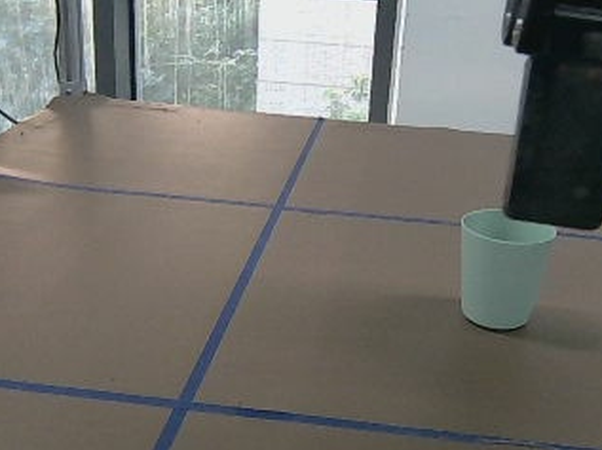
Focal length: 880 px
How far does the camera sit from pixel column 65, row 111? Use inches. ~50.0 inches
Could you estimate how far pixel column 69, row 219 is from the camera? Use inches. ~35.5 inches
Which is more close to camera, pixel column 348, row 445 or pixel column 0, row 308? pixel column 348, row 445
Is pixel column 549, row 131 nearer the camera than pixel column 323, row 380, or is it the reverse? pixel column 549, row 131
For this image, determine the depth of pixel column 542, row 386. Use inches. ~25.8 inches
